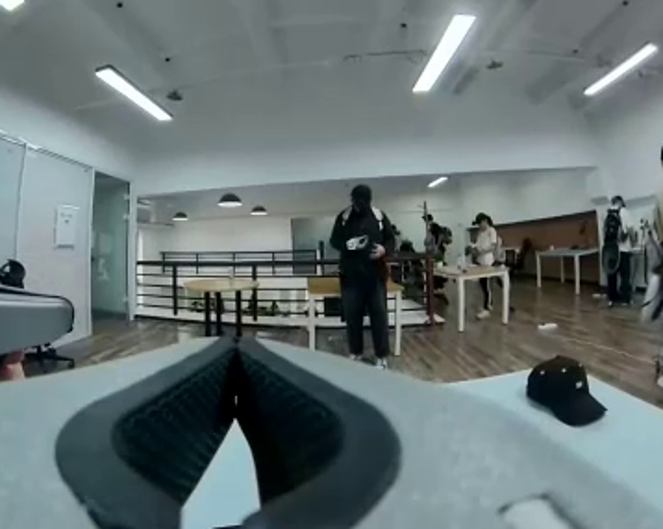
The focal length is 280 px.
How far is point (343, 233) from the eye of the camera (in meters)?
2.74

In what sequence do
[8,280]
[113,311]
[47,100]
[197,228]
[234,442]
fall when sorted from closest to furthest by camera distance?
[234,442] → [8,280] → [47,100] → [113,311] → [197,228]

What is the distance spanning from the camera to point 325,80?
358.4 cm

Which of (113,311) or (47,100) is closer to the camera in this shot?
(47,100)

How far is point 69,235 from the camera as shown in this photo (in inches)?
93.86

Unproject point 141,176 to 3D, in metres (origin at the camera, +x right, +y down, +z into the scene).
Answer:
(-3.145, -1.400, 3.760)

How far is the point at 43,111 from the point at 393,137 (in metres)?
4.80

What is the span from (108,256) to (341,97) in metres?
4.45

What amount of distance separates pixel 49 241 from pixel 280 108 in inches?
148.98

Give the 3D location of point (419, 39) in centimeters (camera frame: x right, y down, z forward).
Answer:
(129.7, -265.8, 286.5)

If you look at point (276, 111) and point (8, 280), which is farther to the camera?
point (276, 111)

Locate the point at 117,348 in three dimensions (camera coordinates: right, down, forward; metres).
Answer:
(-2.380, 1.136, 2.657)

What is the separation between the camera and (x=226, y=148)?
12.666ft

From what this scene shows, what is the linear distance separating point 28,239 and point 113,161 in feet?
6.15

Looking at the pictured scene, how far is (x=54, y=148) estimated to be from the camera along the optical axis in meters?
1.96

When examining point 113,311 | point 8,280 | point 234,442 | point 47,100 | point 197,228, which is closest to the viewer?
point 234,442

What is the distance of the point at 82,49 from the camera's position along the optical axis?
1.67m

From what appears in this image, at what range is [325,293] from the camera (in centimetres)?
316.0

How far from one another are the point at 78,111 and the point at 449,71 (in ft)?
17.11

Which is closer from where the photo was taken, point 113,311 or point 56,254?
point 56,254

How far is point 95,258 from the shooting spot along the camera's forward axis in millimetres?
3157

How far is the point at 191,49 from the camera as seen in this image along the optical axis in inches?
93.75

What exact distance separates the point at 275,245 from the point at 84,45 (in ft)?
16.33
